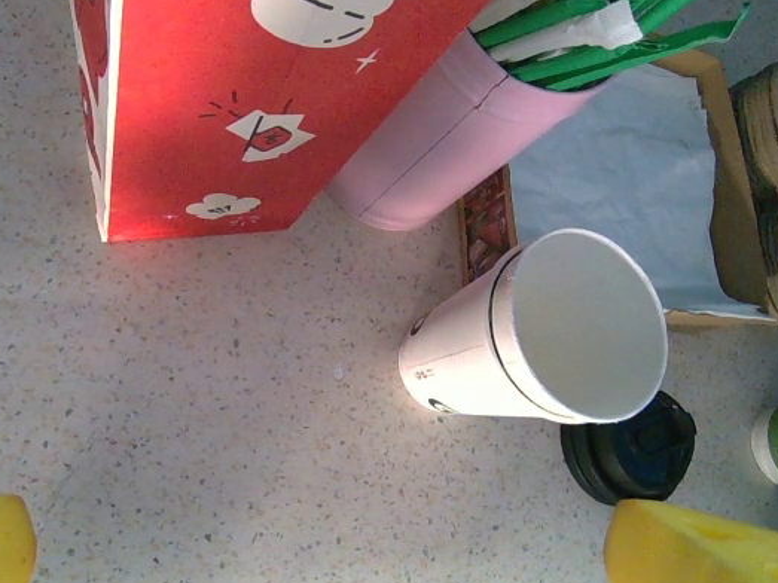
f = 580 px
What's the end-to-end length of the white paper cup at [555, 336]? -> 4.4 inches
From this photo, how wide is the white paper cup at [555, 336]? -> 3.1 inches
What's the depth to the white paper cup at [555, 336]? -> 10.1 inches
